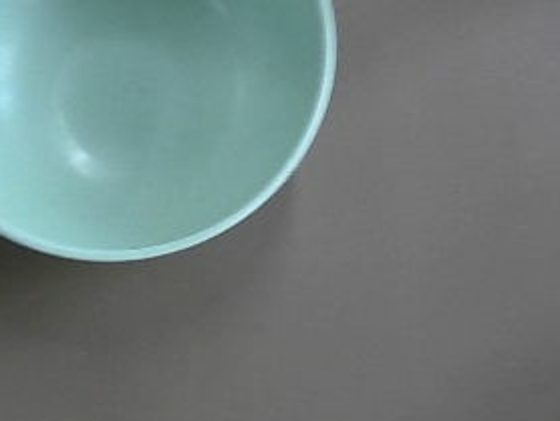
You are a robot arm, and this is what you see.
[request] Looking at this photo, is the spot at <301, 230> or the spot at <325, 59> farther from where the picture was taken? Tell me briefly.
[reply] That would be the spot at <301, 230>.
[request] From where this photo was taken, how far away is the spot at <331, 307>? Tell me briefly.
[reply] 338 mm.
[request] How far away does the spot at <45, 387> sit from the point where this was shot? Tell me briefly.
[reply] Estimated at 327 mm.
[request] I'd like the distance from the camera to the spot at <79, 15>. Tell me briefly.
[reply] Roughly 336 mm from the viewpoint.
